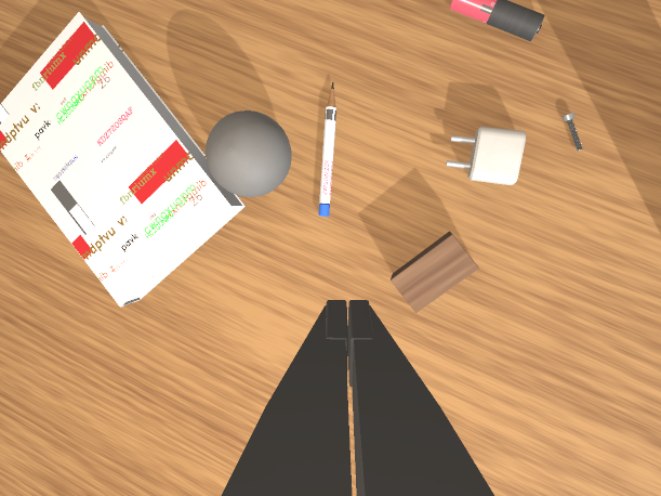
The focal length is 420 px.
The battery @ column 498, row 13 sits 302 mm from the camera.
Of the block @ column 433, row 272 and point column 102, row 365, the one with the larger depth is point column 102, row 365.
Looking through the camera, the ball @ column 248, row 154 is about 303 mm away.
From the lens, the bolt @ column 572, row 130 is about 311 mm away.
